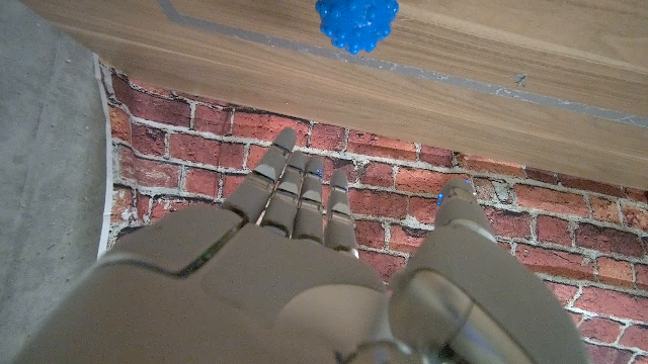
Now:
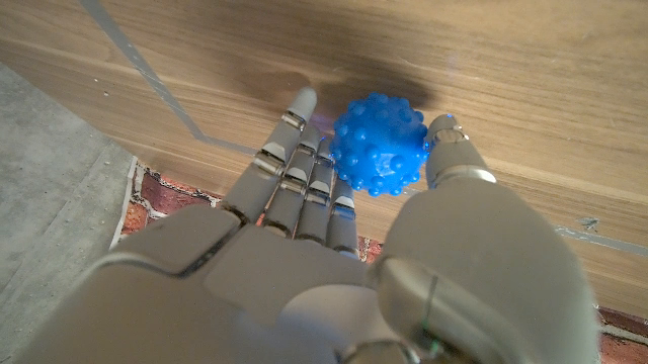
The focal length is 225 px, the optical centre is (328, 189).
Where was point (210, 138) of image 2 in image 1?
[185, 17]
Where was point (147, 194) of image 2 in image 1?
[122, 98]
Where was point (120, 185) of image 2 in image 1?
[91, 87]
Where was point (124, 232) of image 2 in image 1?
[114, 135]
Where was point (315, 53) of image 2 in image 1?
out of view
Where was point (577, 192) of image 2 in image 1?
[513, 47]
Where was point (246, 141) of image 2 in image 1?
[228, 18]
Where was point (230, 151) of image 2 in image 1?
[209, 33]
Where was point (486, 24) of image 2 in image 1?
out of view
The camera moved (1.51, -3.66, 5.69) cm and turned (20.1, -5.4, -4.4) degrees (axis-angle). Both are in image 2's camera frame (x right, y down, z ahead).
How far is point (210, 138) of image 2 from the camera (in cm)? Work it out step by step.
Same point in image 1: (185, 17)
Lens distortion: small, but non-square pixels can throw off triangulation
Depth ≈ 27.9 cm
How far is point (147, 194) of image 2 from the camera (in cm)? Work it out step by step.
Same point in image 1: (122, 98)
Lens distortion: small, but non-square pixels can throw off triangulation
Depth ≈ 46.7 cm
